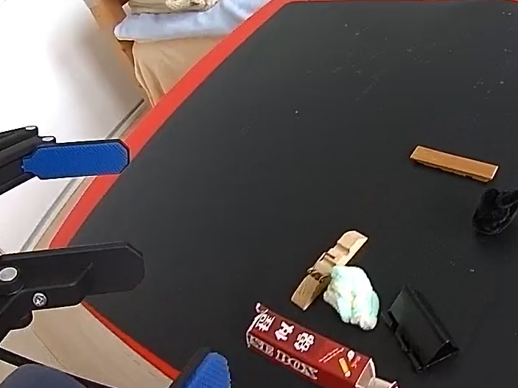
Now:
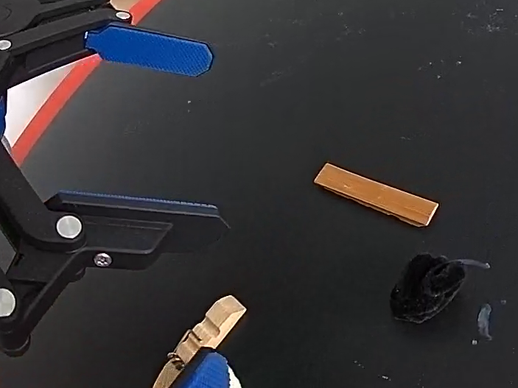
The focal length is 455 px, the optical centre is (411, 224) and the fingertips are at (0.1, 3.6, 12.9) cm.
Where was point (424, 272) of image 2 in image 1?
[495, 196]
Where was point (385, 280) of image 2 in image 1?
[467, 211]
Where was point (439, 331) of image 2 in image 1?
[506, 241]
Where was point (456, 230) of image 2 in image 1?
[511, 181]
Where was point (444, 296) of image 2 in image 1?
[510, 209]
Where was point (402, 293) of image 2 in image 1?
[482, 211]
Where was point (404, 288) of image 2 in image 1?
[483, 208]
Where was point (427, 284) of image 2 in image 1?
[499, 201]
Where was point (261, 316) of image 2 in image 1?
[379, 240]
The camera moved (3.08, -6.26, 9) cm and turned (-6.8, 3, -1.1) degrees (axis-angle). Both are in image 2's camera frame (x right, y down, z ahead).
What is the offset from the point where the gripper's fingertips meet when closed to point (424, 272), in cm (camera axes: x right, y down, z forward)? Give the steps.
Same point in image 1: (495, 196)
Lens distortion: small
Without the rotation = (495, 196) rotated by (6.8, -3, 1.1) degrees = (473, 143)
Shift in y = 143 − 272 = -129 px
Pixels from centre = 143 − 224 = -81 px
Depth = (focal length × move down − pixels from centre × move ahead) ÷ shift = (455 × (-6.26) − (-81) × 9) ÷ (-129) = (-2848.3 − (-729)) ÷ (-129) = -2119.3 ÷ (-129) = 16.4 cm
Right of the camera = (x − centre x) × depth ÷ focal length = (424 − 411) × 16.4 ÷ 455 = 0.5 cm
Down from the camera = (y − centre y) × depth ÷ focal length = (272 − 224) × 16.4 ÷ 455 = 1.7 cm
From the fingertips = (right, down, depth) − fingertips = (0.5, 1.7, 16.4) − (0.1, 3.6, 12.9) = (0.4, -1.9, 3.5) cm
Between the fingers? no
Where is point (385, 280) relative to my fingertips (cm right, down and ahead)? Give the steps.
Same point in image 1: (467, 211)
Lens distortion: small
Without the rotation = (467, 211) rotated by (6.8, -3, 1.1) degrees = (444, 158)
Shift in y = 158 − 280 = -122 px
Pixels from centre = 158 − 224 = -66 px
Depth = (focal length × move down − pixels from centre × move ahead) ÷ shift = (455 × (-6.26) − (-66) × 9) ÷ (-122) = (-2848.3 − (-594)) ÷ (-122) = -2254.3 ÷ (-122) = 18.5 cm
Right of the camera = (x − centre x) × depth ÷ focal length = (385 − 411) × 18.5 ÷ 455 = -1.1 cm
Down from the camera = (y − centre y) × depth ÷ focal length = (280 − 224) × 18.5 ÷ 455 = 2.3 cm
From the fingertips = (right, down, depth) − fingertips = (-1.1, 2.3, 18.5) − (0.1, 3.6, 12.9) = (-1.2, -1.3, 5.6) cm
Between the fingers? no
